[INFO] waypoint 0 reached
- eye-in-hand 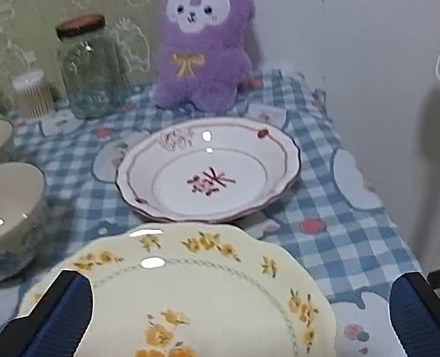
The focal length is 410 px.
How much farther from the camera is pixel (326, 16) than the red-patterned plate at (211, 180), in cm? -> 20.1
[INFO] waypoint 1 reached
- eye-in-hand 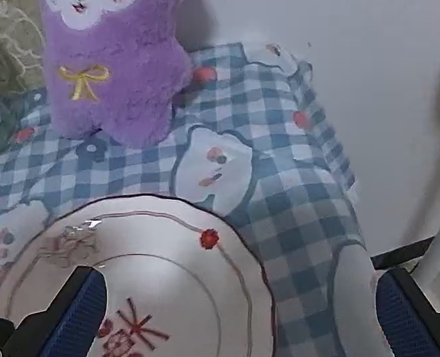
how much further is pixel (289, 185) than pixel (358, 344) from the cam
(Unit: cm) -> 7.1
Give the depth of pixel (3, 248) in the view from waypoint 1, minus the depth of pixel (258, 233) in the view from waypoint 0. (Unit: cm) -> -5.7
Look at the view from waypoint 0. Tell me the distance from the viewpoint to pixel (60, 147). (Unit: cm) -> 51.8
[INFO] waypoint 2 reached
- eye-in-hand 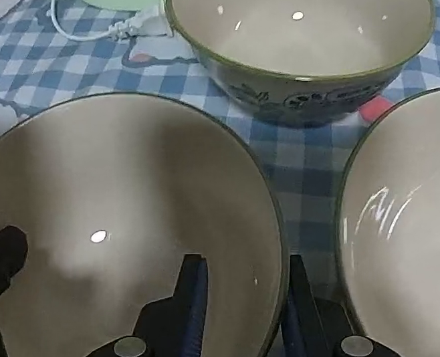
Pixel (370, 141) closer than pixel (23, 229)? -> yes
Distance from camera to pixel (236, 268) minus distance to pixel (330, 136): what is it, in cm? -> -7.7
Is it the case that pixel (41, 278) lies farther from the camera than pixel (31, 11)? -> no
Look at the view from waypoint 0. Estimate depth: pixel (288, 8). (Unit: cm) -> 60.6
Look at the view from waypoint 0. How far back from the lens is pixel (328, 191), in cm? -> 38.8
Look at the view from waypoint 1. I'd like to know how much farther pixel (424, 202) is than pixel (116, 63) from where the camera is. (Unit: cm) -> 46.8
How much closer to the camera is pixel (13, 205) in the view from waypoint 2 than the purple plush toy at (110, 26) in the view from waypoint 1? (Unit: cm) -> 13.4
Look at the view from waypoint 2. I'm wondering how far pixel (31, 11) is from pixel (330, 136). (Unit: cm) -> 26.2
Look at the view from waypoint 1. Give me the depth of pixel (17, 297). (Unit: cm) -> 23.9
